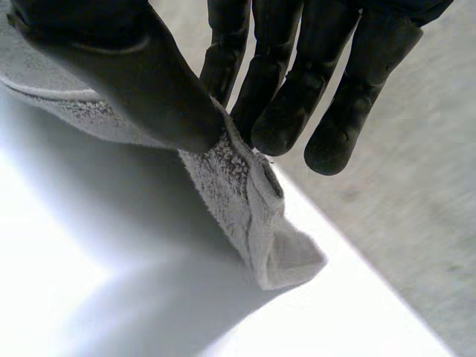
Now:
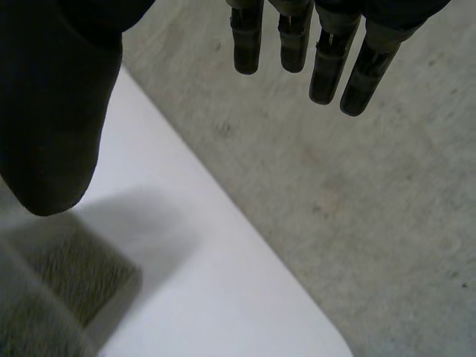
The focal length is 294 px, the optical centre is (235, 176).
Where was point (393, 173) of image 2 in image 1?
out of view
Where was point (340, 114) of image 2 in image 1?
[468, 175]
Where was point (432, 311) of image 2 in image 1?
out of view
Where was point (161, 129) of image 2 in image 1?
[295, 198]
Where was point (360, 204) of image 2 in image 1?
out of view
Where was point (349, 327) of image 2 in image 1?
out of view
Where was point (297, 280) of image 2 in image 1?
[441, 340]
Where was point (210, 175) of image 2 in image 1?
[339, 234]
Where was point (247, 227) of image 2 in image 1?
[379, 283]
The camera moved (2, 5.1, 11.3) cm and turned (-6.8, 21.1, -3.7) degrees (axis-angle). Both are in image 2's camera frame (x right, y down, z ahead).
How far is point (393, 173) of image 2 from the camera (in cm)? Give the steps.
In image 1: out of view, so can't triangulate
Depth by eye ≈ 44.9 cm
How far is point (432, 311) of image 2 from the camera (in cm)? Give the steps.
In image 1: out of view, so can't triangulate
Depth by eye ≈ 46.6 cm
